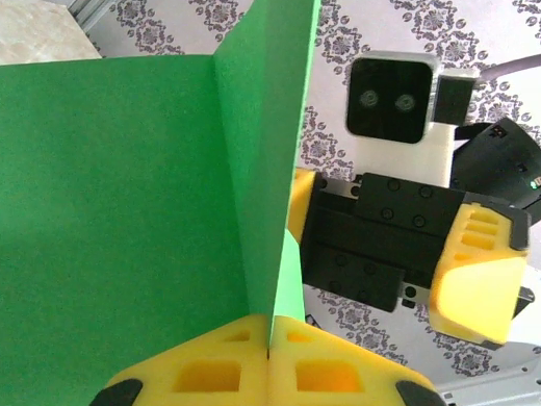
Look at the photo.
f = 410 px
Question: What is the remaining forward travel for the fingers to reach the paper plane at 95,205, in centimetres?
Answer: 5.5 cm

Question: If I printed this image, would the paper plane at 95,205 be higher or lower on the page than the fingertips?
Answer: Higher

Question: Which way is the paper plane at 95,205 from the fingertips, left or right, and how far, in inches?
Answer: Left 2.4 in

